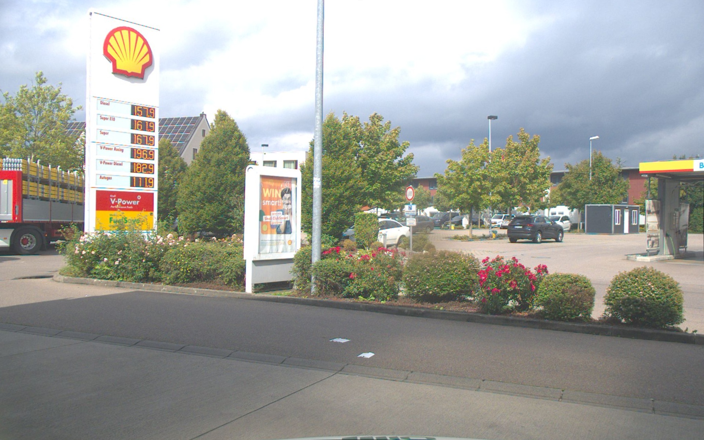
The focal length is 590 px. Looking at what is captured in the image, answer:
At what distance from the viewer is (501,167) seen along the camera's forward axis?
4216 cm

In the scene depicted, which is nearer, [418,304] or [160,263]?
[418,304]

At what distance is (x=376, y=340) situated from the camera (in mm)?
7702

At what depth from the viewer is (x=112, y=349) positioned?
741 centimetres

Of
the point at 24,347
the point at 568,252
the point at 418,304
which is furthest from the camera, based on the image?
the point at 568,252

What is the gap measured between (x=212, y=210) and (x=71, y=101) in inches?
1468

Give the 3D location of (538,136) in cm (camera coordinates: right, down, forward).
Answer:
(1310, -554, 4290)

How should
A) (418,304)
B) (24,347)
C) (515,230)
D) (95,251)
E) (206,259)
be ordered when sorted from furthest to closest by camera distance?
(515,230)
(95,251)
(206,259)
(418,304)
(24,347)

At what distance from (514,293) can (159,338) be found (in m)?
5.34

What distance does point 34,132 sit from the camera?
61.1 meters

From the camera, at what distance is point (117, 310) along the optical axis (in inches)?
411

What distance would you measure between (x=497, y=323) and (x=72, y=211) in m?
25.5

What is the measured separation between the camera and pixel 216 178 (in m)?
32.0

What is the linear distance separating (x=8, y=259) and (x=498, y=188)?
92.7 feet

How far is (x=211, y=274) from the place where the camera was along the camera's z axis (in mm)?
13720

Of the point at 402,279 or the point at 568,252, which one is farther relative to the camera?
the point at 568,252

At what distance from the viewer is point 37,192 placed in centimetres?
2460

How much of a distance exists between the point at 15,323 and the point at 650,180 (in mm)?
22374

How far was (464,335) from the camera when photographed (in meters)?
8.11

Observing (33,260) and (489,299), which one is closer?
(489,299)

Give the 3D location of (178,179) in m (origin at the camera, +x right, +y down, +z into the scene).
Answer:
(-11.49, -2.23, 37.86)

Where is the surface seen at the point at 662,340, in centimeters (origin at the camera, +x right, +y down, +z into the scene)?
(403, 157, 783)

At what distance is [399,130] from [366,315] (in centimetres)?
2258
